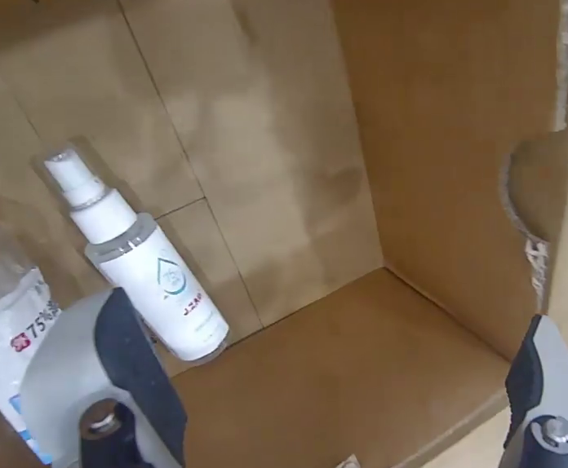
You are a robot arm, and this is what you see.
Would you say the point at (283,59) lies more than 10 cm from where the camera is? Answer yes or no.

yes

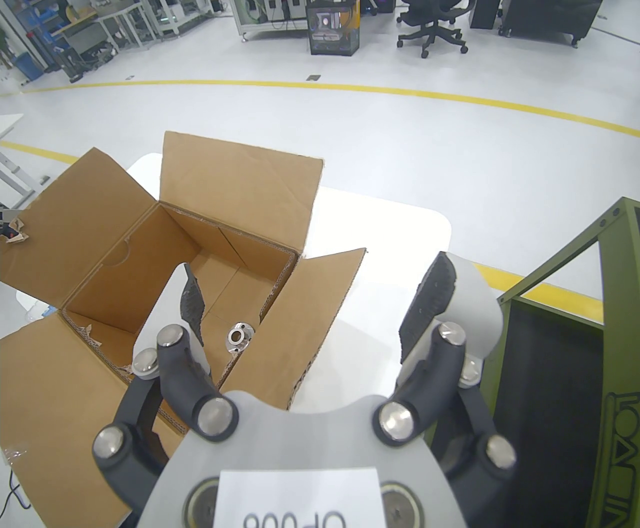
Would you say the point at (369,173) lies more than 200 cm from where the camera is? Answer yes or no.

no

